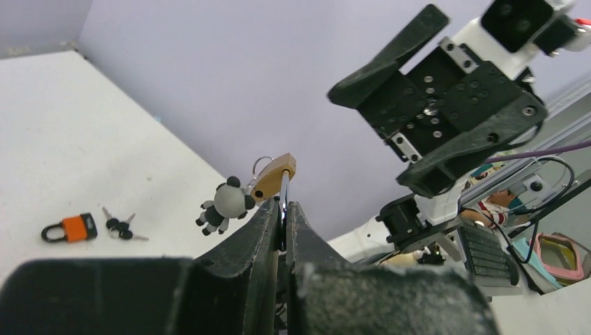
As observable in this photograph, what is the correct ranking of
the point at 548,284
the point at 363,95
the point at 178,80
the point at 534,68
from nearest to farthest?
the point at 363,95, the point at 534,68, the point at 178,80, the point at 548,284

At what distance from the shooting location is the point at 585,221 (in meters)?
2.348

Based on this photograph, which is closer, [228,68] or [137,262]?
[137,262]

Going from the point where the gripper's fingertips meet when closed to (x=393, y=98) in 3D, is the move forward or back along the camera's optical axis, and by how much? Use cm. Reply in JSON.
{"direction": "forward", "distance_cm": 10.5}

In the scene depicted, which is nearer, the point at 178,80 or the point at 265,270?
the point at 265,270

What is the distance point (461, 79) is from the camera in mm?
242

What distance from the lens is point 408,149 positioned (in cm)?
25.8

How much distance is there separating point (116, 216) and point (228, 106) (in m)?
0.394

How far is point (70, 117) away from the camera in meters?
0.647

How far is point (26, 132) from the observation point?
22.24 inches

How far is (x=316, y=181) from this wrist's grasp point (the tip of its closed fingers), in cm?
72.6

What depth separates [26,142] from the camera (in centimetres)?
55.4

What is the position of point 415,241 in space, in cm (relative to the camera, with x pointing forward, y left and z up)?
(53.1, -21.6, -12.3)

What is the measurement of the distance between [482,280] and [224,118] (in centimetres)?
75.4

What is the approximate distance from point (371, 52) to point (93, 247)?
0.691 metres

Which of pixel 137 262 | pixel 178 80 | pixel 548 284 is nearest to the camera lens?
pixel 137 262

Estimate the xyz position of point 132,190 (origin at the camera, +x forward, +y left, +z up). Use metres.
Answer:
(0.639, 0.345, -0.042)

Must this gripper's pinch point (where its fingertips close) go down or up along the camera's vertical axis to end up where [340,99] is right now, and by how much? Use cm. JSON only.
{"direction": "up", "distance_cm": 6.9}

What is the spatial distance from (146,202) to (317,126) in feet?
1.477

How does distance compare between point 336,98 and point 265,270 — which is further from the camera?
point 336,98

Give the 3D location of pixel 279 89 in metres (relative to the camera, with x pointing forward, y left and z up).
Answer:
(0.777, 0.038, 0.209)

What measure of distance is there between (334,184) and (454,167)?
64.1cm

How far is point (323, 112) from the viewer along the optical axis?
781 millimetres

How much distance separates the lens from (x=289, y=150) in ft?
2.770

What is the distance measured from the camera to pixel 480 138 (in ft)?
0.671

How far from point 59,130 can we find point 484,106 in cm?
73.6

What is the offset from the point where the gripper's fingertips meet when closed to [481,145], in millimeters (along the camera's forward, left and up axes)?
(53, -133, 34)
